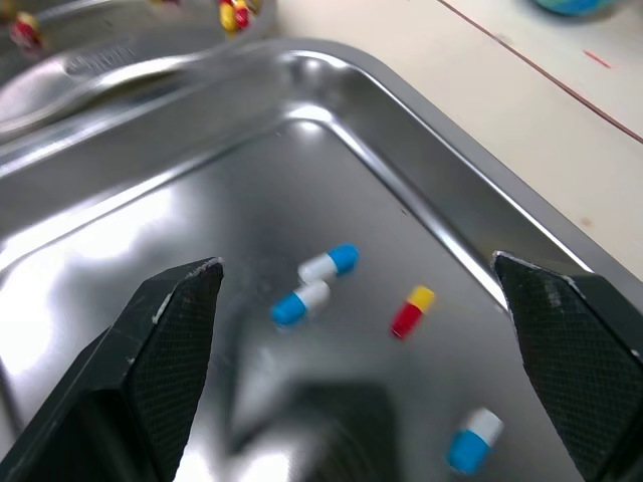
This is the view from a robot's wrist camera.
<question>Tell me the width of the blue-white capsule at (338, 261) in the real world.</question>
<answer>0.010 m</answer>
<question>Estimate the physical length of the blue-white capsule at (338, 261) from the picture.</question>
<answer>0.024 m</answer>
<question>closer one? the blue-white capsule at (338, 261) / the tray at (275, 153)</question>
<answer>the blue-white capsule</answer>
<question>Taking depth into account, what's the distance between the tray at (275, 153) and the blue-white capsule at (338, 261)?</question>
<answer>0.064 m</answer>
